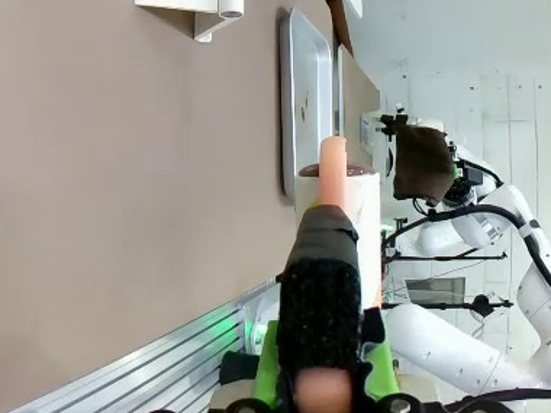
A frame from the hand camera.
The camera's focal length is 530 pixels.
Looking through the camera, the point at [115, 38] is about 45 cm away.
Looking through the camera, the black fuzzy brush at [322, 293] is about 12 cm away.
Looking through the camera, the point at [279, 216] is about 89 cm away.
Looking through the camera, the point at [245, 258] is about 76 cm away.
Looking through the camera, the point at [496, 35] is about 355 cm away.
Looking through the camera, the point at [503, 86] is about 357 cm away.
